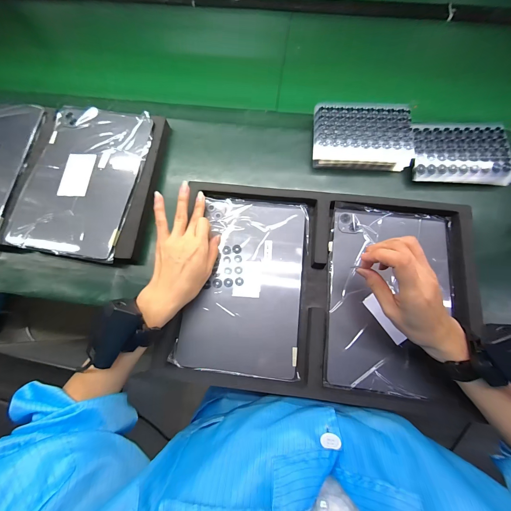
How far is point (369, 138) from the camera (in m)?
0.396
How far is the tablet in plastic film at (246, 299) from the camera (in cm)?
36.6
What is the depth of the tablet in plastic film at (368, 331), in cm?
35.2
